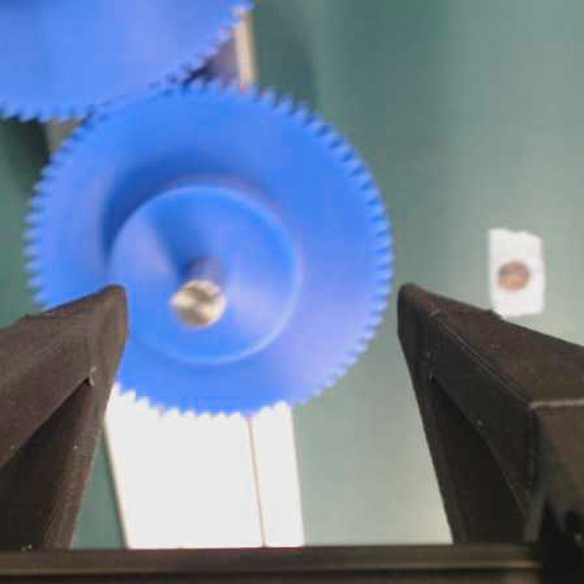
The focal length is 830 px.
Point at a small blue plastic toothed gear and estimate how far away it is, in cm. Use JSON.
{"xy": [211, 198], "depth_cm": 21.8}
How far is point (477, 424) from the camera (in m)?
0.122
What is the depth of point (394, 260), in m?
0.290
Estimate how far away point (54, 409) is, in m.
0.137
